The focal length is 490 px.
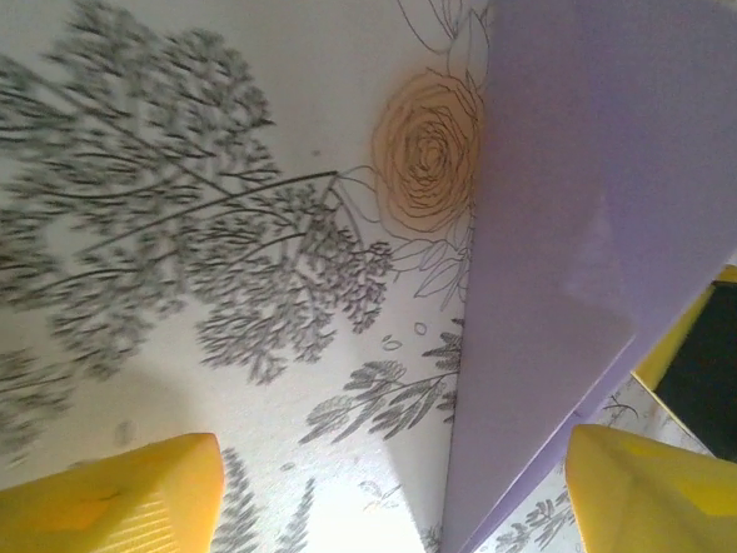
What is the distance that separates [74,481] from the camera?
7.5 cm

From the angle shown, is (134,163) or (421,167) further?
(421,167)

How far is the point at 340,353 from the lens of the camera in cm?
11.9

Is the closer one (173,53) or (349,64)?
(173,53)

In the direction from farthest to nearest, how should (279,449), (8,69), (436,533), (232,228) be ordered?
(436,533) → (279,449) → (232,228) → (8,69)

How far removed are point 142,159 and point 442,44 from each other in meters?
0.072

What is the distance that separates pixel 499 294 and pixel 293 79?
0.080m

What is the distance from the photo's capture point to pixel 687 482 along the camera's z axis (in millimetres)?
69

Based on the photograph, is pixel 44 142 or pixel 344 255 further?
pixel 344 255

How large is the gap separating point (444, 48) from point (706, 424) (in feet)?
0.424

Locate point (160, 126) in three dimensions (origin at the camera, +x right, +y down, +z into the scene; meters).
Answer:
(-0.034, -0.024, 0.080)

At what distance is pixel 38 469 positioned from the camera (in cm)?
8.3

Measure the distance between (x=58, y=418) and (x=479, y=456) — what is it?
116mm

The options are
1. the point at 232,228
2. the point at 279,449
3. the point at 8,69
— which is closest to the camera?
the point at 8,69

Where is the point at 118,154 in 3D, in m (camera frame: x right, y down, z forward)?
(-0.039, -0.019, 0.077)

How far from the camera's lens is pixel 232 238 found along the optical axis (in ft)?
0.306

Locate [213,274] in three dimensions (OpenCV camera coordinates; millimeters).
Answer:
(-29, 0, 93)

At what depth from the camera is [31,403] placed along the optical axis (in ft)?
0.262

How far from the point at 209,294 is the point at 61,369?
2.7 cm

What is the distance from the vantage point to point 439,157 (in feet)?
0.399

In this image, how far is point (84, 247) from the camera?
78mm

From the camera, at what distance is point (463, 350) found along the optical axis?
14.9 cm
